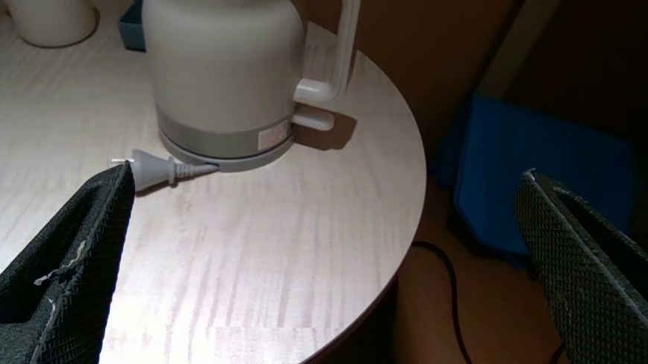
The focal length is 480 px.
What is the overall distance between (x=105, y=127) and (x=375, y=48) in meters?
0.477

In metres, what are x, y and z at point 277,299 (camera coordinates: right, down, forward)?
(-0.035, 0.087, 0.354)

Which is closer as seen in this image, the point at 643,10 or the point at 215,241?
the point at 215,241

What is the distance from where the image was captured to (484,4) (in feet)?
2.479

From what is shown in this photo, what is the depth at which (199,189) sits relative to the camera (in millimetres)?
422

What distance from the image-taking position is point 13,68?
0.532m

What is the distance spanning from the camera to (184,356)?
1.050ft

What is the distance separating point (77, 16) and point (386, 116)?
382 millimetres

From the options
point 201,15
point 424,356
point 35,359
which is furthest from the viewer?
point 424,356

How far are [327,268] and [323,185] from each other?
8.7 cm

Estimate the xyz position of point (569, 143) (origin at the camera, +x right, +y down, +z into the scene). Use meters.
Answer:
(0.387, -0.060, 0.785)

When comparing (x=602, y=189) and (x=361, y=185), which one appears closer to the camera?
(x=361, y=185)

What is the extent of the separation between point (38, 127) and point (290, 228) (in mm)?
284

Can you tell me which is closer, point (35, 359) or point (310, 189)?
point (35, 359)

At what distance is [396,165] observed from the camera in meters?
0.449

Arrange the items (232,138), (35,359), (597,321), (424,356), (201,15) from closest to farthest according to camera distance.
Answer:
1. (35,359)
2. (597,321)
3. (201,15)
4. (232,138)
5. (424,356)

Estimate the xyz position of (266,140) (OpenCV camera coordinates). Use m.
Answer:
(-0.051, -0.036, 0.423)

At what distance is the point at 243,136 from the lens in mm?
409

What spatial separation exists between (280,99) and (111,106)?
0.692 feet

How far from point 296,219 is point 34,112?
30.6cm

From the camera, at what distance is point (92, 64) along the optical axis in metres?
0.546

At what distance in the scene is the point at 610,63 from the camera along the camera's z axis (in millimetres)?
776

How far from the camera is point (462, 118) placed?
81.0 cm
